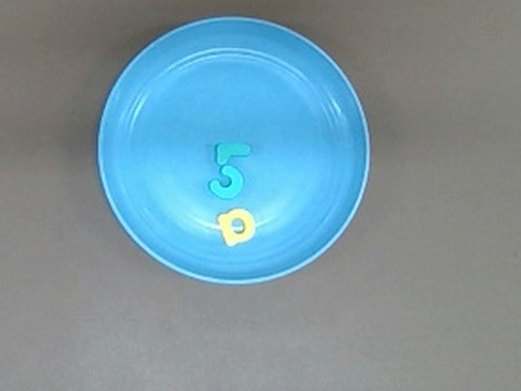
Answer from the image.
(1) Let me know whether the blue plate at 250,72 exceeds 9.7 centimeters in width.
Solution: yes
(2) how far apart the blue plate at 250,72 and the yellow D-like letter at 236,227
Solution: ~11.9 centimeters
